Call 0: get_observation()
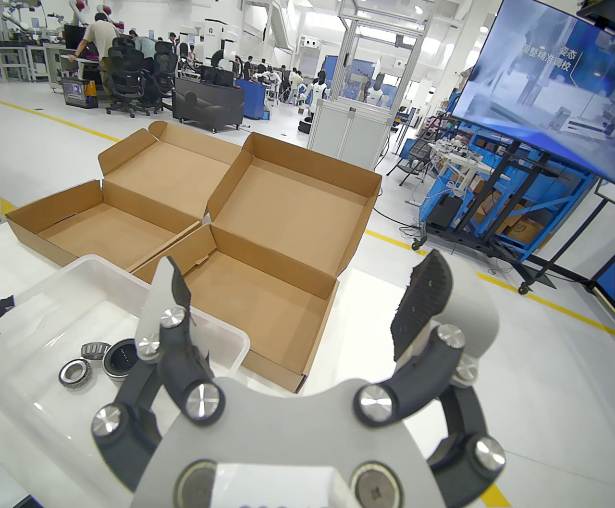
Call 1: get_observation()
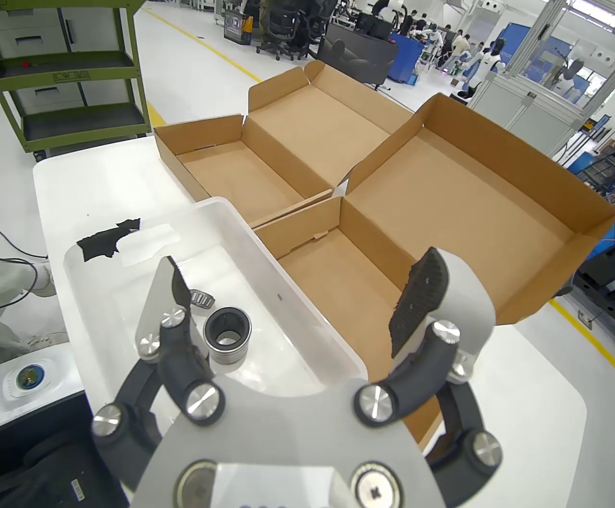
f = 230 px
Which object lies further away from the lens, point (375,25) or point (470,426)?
Point (375,25)

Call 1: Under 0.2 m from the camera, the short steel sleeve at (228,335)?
No

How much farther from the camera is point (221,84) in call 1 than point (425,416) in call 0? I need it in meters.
1.75 m

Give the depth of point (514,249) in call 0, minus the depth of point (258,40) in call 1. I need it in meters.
-1.09 m

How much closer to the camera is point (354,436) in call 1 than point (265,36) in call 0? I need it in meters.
5.22 m

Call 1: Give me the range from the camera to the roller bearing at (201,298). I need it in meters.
Around 0.30 m

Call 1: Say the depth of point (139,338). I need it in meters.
Around 0.08 m

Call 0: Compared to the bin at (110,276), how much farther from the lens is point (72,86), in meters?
Around 2.31 m

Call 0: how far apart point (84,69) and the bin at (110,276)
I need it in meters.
Around 4.11 m

